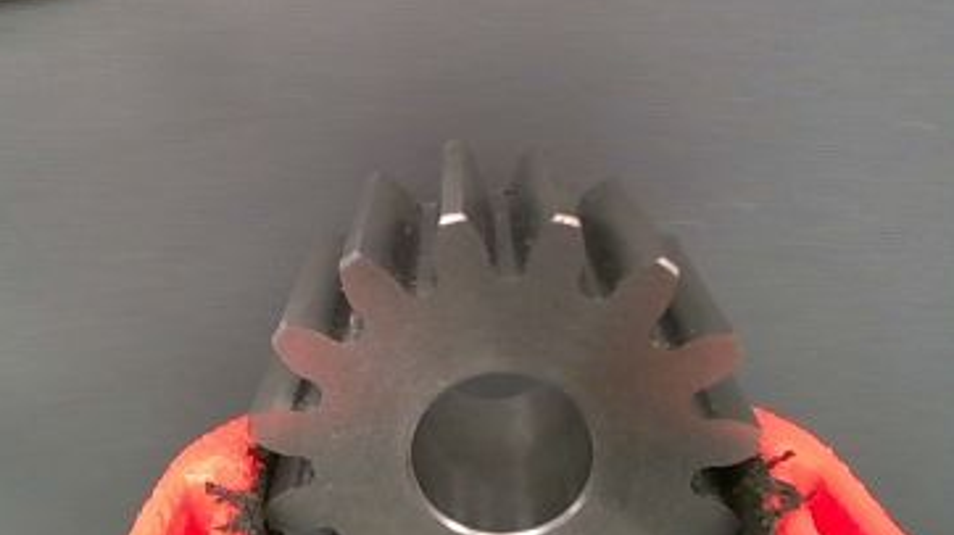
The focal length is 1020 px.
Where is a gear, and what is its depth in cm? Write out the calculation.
Pixel: (491, 328)
Edges: (274, 348), (706, 468)
Span in pixels = sqrt((706 - 274)^2 + (468 - 348)^2) = 448 px
Physical span ≈ 3.6 cm
Depth = focal length * physical span / span in pixels = 1020 * 3.6 / 448 = 8.2 cm
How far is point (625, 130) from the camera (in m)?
0.153
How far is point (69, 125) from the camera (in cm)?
15.4
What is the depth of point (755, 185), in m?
0.154
